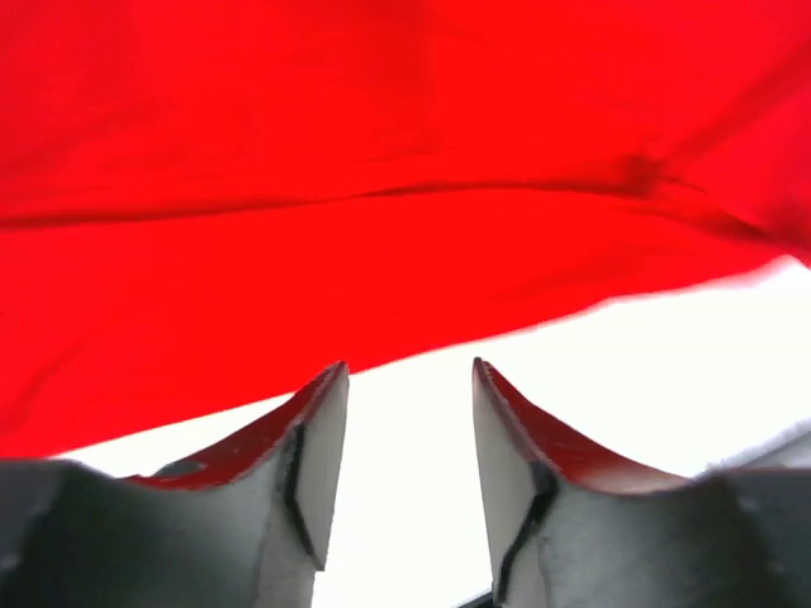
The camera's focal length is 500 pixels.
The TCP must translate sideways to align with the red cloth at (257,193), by 7 centimeters left.
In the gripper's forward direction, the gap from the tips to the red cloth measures 11 centimeters.
